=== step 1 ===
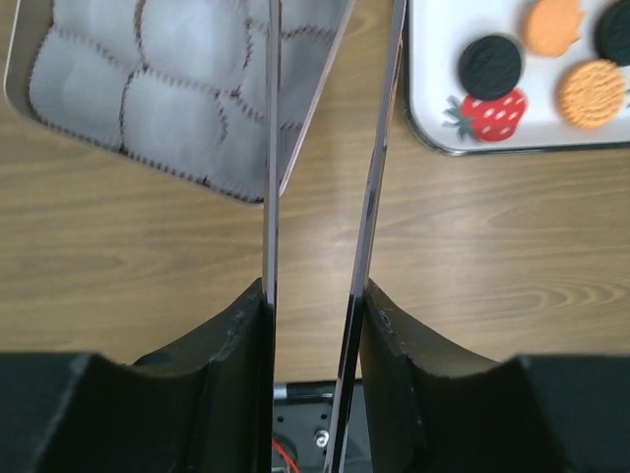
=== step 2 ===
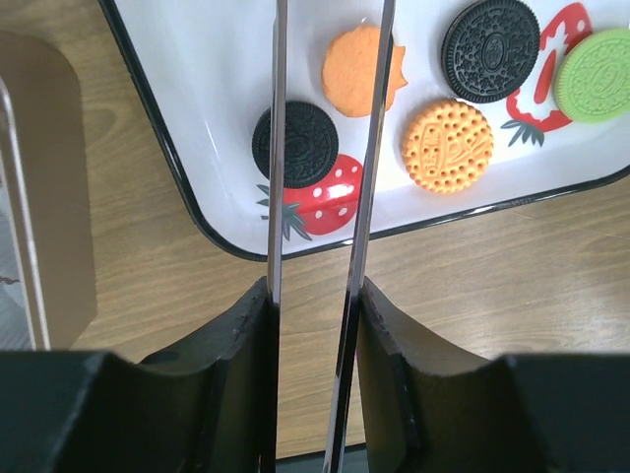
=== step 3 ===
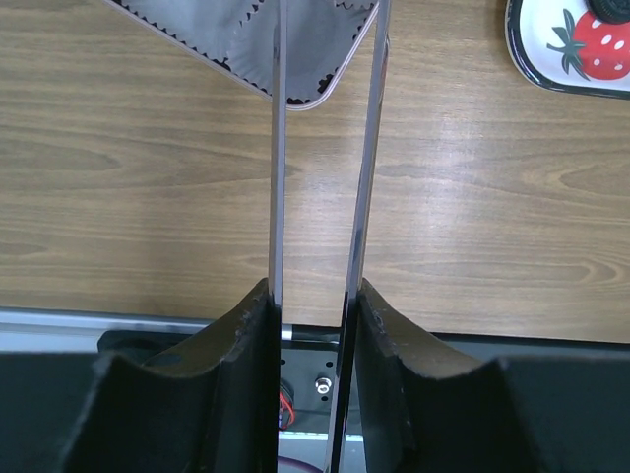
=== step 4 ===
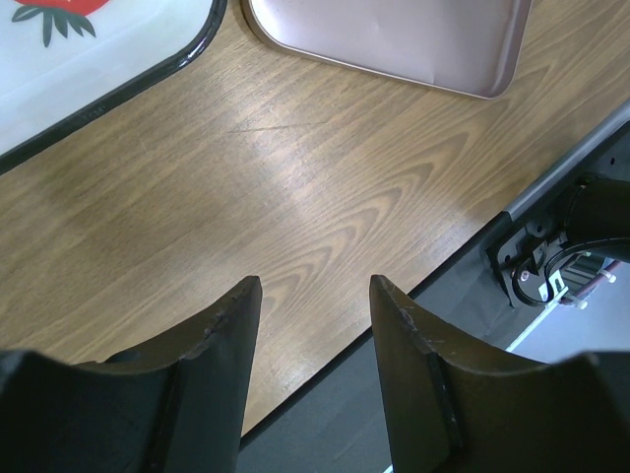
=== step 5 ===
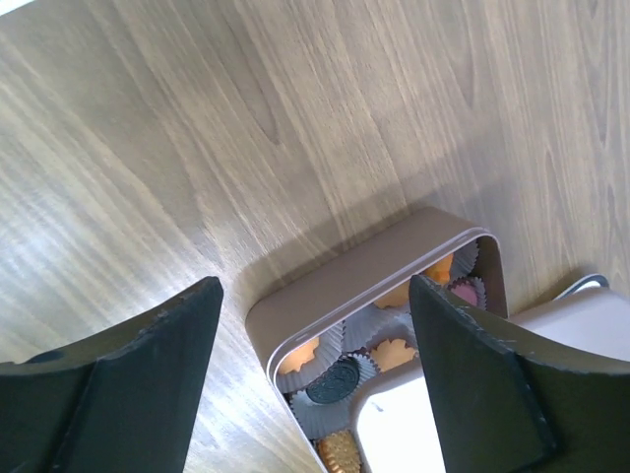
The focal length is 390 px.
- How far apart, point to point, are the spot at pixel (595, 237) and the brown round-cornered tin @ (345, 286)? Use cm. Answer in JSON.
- {"value_cm": 33.2}
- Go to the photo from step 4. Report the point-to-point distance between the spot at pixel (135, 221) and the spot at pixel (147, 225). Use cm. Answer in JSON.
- {"value_cm": 0.6}
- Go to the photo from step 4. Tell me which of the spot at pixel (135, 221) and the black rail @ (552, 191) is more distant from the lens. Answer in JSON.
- {"value": "black rail @ (552, 191)"}
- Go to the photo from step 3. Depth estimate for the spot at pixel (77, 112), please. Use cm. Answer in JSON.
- {"value_cm": 24.5}
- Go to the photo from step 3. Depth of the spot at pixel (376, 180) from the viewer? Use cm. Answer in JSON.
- {"value_cm": 27.0}
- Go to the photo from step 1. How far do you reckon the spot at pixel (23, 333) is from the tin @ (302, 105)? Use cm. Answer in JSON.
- {"value_cm": 31.4}
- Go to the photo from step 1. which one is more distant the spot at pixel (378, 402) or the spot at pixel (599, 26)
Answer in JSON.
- {"value": "spot at pixel (599, 26)"}
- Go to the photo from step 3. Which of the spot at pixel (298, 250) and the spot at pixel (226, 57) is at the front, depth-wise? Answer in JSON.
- {"value": "spot at pixel (226, 57)"}
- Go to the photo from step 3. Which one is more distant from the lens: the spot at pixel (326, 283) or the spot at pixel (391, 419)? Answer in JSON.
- {"value": "spot at pixel (326, 283)"}
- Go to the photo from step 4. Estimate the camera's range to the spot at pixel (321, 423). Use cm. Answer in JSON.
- {"value_cm": 27.4}
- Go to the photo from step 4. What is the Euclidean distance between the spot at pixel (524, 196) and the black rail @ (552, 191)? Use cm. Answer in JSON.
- {"value_cm": 2.8}
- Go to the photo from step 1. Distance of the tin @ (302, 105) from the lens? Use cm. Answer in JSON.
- {"value_cm": 26.4}
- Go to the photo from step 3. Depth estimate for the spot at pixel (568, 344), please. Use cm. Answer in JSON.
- {"value_cm": 34.1}
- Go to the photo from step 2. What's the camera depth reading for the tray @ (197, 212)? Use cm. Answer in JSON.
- {"value_cm": 21.5}
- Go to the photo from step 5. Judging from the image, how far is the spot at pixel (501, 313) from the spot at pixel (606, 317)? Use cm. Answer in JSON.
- {"value_cm": 8.4}
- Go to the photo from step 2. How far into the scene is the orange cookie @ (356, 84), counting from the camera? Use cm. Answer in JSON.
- {"value_cm": 18.6}
